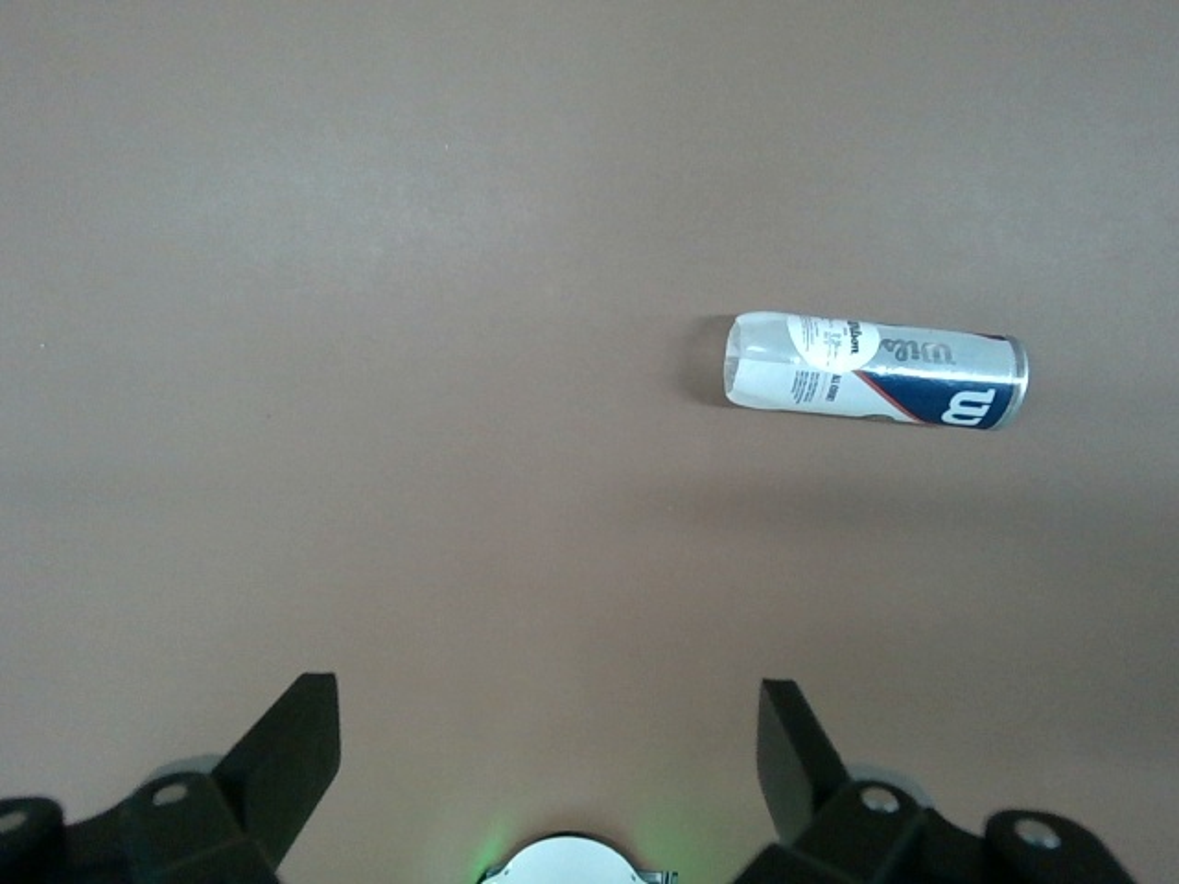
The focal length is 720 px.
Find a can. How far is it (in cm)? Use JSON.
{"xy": [787, 360], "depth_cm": 52.6}
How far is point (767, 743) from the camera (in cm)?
14.2
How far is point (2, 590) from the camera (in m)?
0.65
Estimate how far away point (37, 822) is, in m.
0.10
